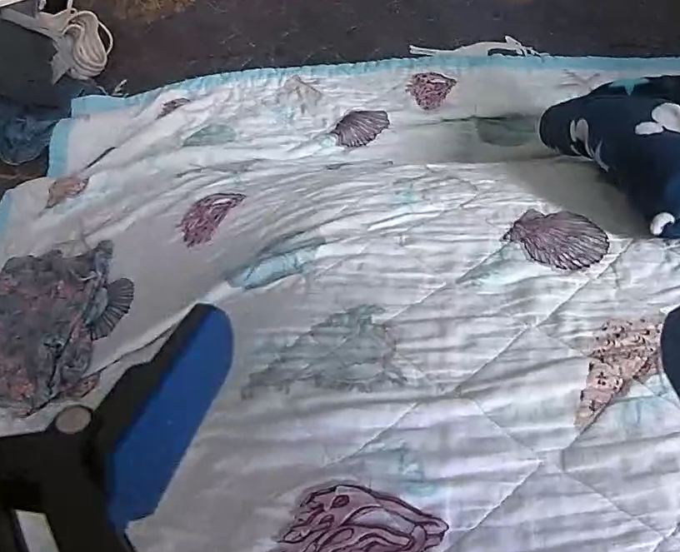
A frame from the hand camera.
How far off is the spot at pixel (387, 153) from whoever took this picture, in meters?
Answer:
~0.834 m
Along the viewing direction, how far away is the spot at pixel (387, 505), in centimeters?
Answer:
~28.0 cm
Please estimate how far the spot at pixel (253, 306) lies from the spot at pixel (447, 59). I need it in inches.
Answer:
~28.8 in
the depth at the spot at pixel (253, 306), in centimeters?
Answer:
~46.5 cm
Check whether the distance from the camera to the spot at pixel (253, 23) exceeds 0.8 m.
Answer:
Yes
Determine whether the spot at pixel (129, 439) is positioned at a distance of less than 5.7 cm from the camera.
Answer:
No
